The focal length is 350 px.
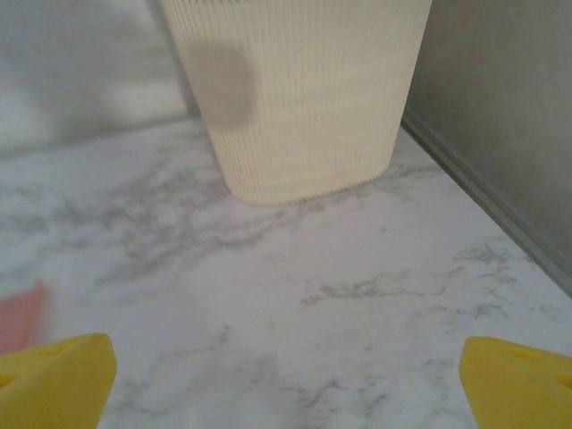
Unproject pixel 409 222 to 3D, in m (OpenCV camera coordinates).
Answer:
(0.122, 0.005, 0.346)

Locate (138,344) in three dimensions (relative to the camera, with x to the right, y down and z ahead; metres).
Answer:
(-0.117, 0.101, 0.278)

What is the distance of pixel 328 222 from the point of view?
35.3 cm

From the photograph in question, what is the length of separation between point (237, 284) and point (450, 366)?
17.8 centimetres

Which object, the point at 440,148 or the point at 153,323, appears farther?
the point at 440,148

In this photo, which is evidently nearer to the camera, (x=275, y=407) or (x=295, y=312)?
(x=275, y=407)

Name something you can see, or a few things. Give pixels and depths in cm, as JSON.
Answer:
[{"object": "pink dustpan", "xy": [21, 316], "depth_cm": 30.4}]

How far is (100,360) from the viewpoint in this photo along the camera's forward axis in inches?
3.44

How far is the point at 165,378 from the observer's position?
0.847 ft

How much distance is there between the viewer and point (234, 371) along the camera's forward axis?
25.9 cm

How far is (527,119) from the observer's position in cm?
35.0

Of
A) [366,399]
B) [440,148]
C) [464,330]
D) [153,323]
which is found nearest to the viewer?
[366,399]

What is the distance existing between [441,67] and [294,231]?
0.995 ft

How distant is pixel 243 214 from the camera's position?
0.37 metres

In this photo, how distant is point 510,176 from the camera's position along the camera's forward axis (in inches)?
15.22

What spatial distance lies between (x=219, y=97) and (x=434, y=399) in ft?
0.89

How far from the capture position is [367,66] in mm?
281

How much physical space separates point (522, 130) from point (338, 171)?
19.6 centimetres
